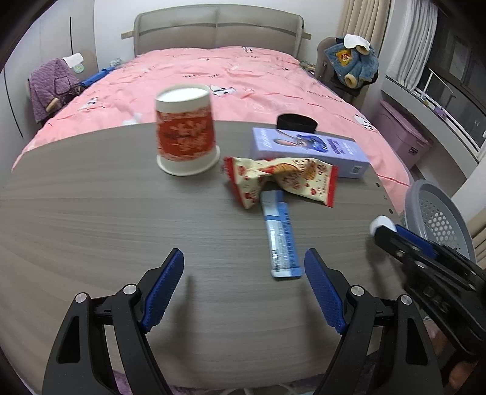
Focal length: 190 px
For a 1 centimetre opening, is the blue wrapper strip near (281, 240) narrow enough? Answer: Nope
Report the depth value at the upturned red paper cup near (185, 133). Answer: 153 millimetres
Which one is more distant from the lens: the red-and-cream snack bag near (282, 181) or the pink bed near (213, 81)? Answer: The pink bed
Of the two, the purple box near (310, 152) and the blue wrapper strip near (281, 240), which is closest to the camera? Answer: The blue wrapper strip
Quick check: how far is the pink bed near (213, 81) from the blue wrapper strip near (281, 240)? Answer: 653 millimetres
